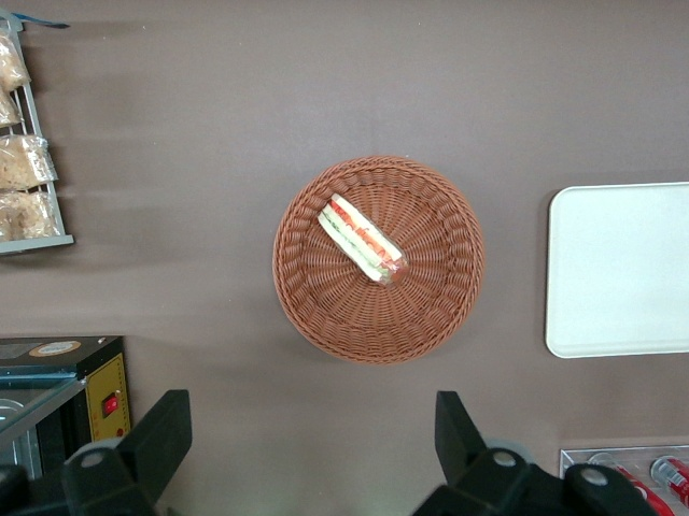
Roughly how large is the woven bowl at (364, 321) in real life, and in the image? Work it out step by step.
Physical size ≈ 29.0 cm
Opposite edges: (273, 260), (482, 260)
Apparent size = 482 − 273 = 209 px
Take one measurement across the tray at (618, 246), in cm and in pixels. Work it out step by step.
Physical size ≈ 26.4 cm
Opposite edges: (617, 185), (617, 354)
Apparent size = 354 − 185 = 169 px
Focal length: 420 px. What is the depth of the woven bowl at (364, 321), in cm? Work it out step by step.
Distance = focal length × physical size / apparent size = 420 × 29.0 / 209 = 58.3 cm
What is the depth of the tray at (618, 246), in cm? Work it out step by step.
Distance = focal length × physical size / apparent size = 420 × 26.4 / 169 = 65.6 cm
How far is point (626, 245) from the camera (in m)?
0.632
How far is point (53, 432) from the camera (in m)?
0.525
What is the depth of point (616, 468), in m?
0.679
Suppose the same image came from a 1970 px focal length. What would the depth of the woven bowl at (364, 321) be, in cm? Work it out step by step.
Distance = focal length × physical size / apparent size = 1970 × 29.0 / 209 = 273.3 cm
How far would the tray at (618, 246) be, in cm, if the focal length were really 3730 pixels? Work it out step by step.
Distance = focal length × physical size / apparent size = 3730 × 26.4 / 169 = 582.7 cm
